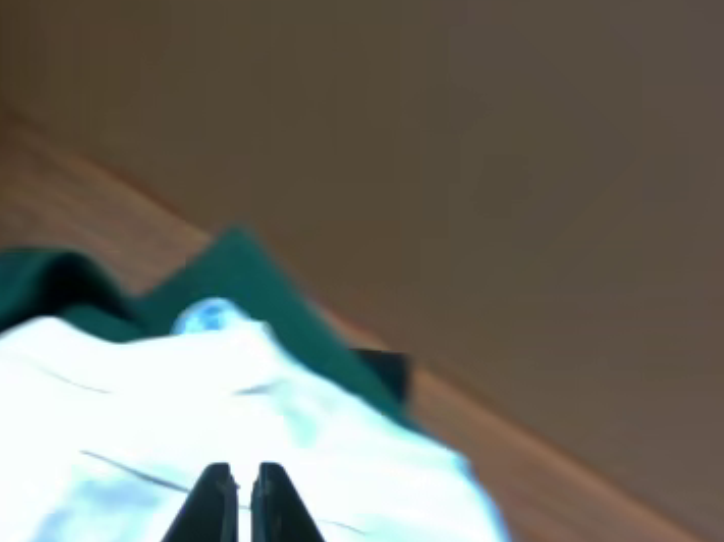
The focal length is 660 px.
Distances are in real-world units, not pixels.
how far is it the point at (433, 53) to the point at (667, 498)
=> 25.9cm
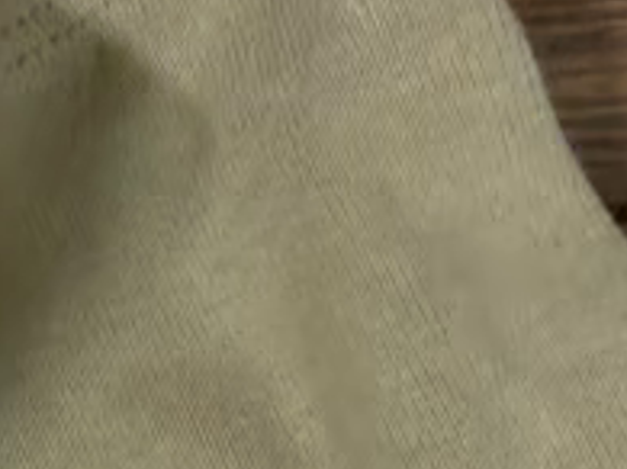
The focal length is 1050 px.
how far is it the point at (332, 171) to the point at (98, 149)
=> 2.2cm
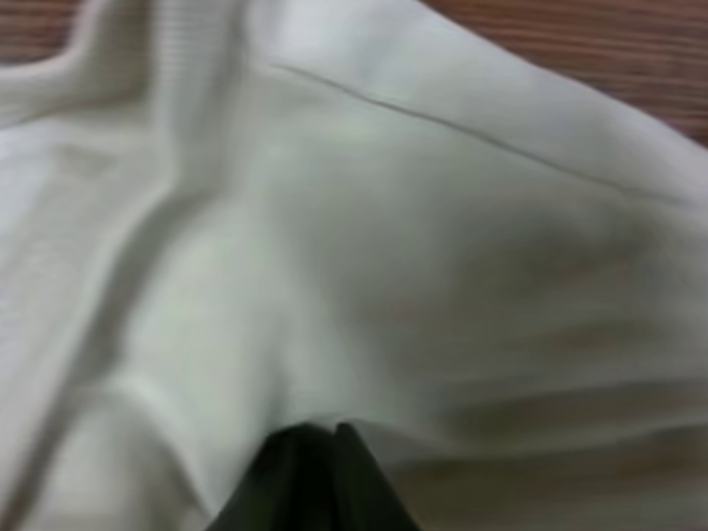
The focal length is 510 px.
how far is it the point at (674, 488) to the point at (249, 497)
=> 12.0cm
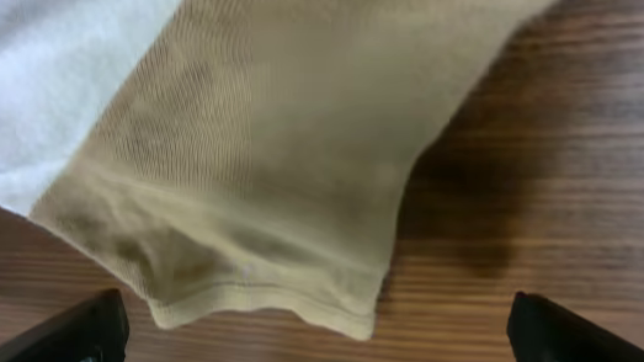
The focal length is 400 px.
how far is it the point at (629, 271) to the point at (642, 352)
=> 3.3cm
